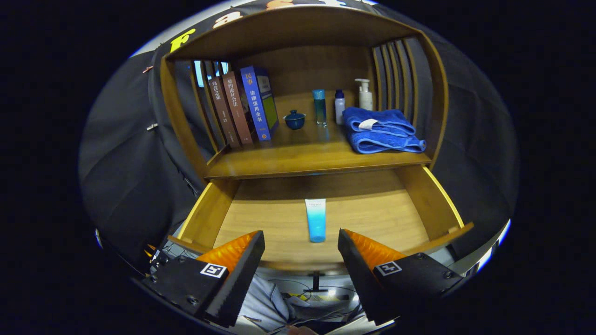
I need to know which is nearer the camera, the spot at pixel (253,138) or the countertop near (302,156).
The countertop near (302,156).

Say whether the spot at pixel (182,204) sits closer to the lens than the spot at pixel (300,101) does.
No.

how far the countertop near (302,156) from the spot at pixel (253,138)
208 mm.

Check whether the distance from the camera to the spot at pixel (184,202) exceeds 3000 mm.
No.

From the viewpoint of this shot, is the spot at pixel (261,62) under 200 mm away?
No.

